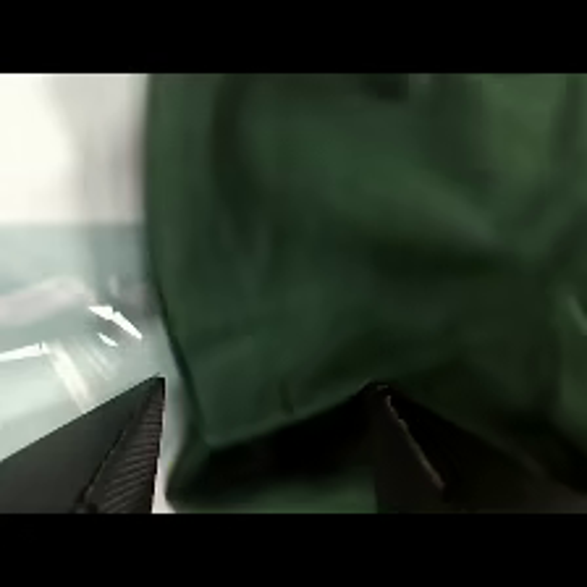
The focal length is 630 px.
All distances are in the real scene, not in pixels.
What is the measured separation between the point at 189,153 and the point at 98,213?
2.7 cm

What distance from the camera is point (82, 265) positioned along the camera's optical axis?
0.509 ft

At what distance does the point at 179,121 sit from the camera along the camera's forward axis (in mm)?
151

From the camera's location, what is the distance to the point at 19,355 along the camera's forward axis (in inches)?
6.10

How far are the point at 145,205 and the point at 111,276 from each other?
20 millimetres

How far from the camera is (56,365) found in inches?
6.48

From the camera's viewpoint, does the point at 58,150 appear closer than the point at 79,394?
Yes

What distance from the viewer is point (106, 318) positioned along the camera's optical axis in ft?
0.55

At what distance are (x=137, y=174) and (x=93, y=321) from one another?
41 mm

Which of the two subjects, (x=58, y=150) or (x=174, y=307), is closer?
(x=58, y=150)

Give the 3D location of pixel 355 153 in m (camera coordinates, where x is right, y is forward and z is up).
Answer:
(0.021, 0.160, 0.038)

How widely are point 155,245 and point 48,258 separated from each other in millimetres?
28

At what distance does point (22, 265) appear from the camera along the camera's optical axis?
144 millimetres

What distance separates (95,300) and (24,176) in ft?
0.13

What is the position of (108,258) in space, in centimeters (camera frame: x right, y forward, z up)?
(-4.2, 15.9, 1.2)

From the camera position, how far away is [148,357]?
18.6 cm

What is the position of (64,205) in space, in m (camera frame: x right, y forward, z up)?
(-0.048, 0.145, 0.023)

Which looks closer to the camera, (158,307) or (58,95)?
(58,95)

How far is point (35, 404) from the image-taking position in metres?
0.17

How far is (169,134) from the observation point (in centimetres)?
15.2
